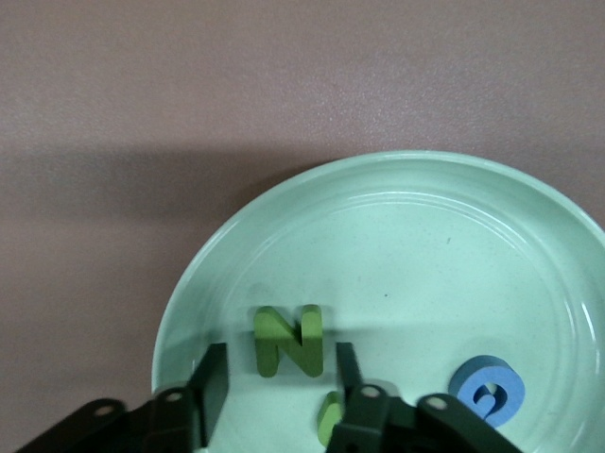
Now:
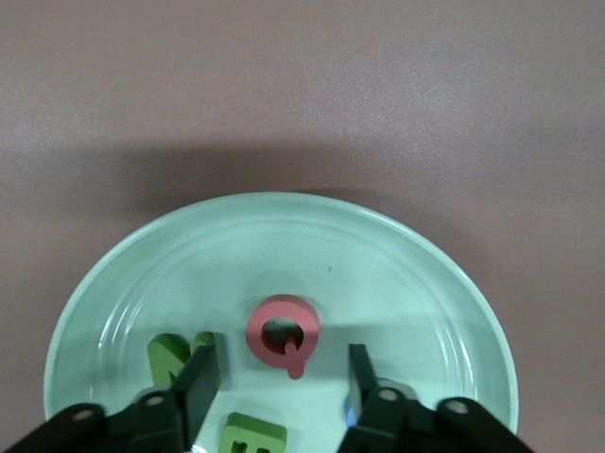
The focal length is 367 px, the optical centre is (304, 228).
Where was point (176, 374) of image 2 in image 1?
[282, 348]
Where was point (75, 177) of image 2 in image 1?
[186, 136]
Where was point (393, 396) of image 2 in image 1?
on the gripper
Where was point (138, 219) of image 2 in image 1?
[250, 183]
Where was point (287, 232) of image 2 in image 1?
[411, 199]
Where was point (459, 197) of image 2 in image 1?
[583, 168]
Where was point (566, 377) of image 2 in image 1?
out of view
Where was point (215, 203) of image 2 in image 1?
[360, 160]
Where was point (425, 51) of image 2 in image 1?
[564, 14]
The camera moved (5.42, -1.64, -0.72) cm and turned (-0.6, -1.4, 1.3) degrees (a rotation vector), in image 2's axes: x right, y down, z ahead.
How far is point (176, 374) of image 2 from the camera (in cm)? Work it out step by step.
In image 1: (282, 348)
Lens distortion: small
With the camera's turn undone = (282, 348) rotated by (0.6, 1.4, -1.3) degrees = (294, 344)
Disparity in x = 294 - 176 = 118 px
Pixels from centre = 294 - 304 = -10 px
Depth = (focal length * move right - pixels from centre * move ahead) / disparity = (367 * 5.42 - (-10) * (-0.72)) / 118 = (1989.14 - 7.2) / 118 = 1981.94 / 118 = 16.8 cm
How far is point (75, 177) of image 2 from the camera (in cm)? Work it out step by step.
In image 1: (186, 136)
Lens distortion: small
With the camera's turn undone = (186, 136) rotated by (0.6, 1.4, -1.3) degrees = (193, 135)
Disparity in x = 193 - 75 = 118 px
Pixels from centre = 193 - 304 = -111 px
Depth = (focal length * move right - pixels from centre * move ahead) / disparity = (367 * 5.42 - (-111) * (-0.72)) / 118 = (1989.14 - 79.92) / 118 = 1909.22 / 118 = 16.2 cm
